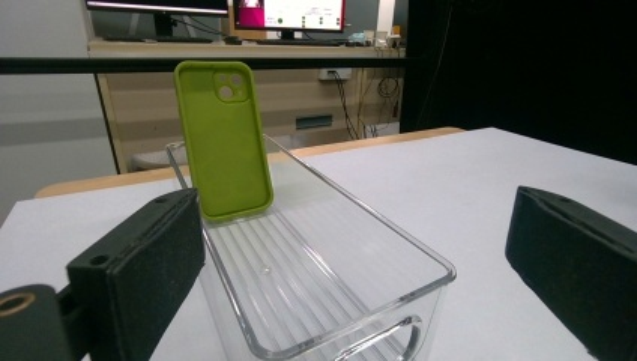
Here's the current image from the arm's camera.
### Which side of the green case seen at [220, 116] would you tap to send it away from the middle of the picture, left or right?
right

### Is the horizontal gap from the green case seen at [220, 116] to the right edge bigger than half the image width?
yes

